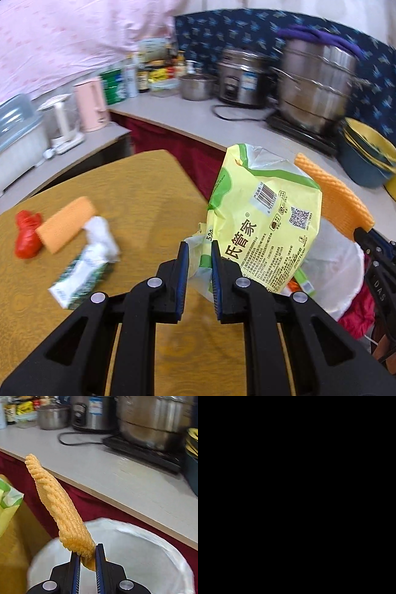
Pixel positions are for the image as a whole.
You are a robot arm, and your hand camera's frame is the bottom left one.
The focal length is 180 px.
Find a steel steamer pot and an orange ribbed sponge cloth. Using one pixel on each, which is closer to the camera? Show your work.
Steel steamer pot: pixel (156, 401), depth ~ 39.8 cm
Orange ribbed sponge cloth: pixel (58, 503), depth ~ 12.1 cm
Comparison: 12.1 < 39.8
Closer to the camera: orange ribbed sponge cloth
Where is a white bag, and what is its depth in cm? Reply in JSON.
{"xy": [145, 543], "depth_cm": 32.5}
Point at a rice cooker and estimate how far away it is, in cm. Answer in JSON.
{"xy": [90, 404], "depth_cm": 65.2}
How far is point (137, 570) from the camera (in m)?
0.371
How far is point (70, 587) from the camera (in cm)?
7.8
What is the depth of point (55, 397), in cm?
101.3
